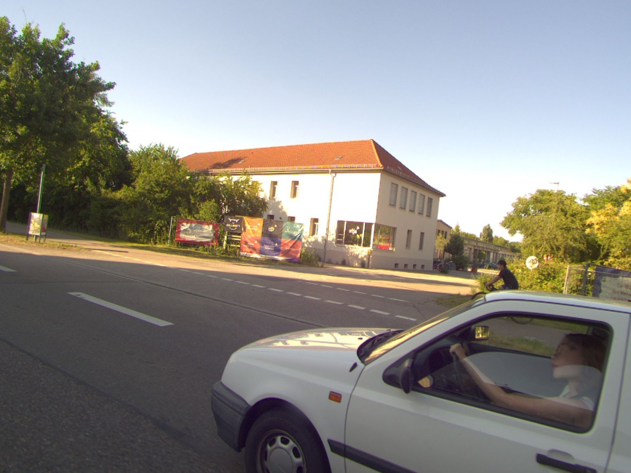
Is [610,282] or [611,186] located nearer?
[610,282]

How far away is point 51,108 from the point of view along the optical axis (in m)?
18.2

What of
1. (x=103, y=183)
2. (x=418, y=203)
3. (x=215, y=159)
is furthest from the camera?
(x=215, y=159)

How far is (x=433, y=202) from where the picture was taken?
138ft

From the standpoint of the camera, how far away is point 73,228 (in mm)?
30525

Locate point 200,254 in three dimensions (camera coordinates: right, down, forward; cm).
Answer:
(-679, 107, 2348)

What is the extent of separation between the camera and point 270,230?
1013 inches

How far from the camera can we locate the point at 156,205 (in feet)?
91.1

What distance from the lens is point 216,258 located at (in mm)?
21967

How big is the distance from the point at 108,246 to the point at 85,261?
804 centimetres

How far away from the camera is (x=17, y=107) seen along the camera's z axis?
16755 mm

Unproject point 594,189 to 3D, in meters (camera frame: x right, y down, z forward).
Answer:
(18.01, -2.96, 24.40)

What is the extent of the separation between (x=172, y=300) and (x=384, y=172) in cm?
2702

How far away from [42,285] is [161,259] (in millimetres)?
9471

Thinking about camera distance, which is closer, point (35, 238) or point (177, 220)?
point (35, 238)

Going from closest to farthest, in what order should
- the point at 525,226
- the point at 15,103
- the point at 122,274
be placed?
the point at 122,274 → the point at 15,103 → the point at 525,226

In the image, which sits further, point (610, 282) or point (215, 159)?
point (215, 159)

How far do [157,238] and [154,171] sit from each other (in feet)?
21.8

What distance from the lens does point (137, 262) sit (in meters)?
15.1

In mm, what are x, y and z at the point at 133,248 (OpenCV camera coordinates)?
(-9886, 661, 21640)

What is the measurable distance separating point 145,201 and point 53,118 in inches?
516

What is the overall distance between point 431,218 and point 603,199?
19296 mm

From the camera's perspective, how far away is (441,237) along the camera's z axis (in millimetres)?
68155
